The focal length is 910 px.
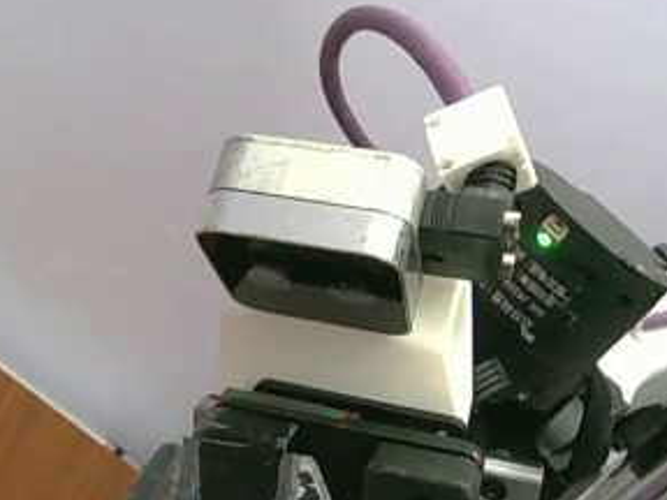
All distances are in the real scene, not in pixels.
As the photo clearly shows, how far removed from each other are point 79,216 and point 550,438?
53.7 centimetres

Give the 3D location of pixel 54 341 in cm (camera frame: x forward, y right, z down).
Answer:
(78.6, -24.8, 8.1)

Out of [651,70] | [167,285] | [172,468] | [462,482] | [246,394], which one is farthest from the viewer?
[167,285]

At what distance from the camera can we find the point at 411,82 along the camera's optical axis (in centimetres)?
71.5

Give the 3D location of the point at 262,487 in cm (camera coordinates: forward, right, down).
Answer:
(18.5, -1.5, 4.9)

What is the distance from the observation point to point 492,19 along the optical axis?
69.8 cm

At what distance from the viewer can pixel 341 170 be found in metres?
0.173

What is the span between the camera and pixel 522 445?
0.304 m

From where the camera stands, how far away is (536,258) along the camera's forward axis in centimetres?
24.9

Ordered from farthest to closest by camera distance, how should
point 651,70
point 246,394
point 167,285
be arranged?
point 167,285 → point 651,70 → point 246,394

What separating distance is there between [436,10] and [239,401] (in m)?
0.553

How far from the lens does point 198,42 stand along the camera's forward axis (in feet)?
2.331

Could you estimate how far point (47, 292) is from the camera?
2.537 ft

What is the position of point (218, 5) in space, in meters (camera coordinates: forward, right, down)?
(0.702, -0.088, -0.185)

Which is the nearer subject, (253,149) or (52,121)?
(253,149)

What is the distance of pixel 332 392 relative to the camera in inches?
8.10

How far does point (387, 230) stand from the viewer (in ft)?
0.547

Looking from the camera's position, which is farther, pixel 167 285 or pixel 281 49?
pixel 167 285

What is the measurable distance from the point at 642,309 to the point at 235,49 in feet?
1.704

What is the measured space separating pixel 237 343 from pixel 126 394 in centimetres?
62.0

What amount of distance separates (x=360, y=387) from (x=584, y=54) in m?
0.561

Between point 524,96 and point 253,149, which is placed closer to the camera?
point 253,149

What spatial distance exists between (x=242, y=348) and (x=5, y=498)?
0.474 meters
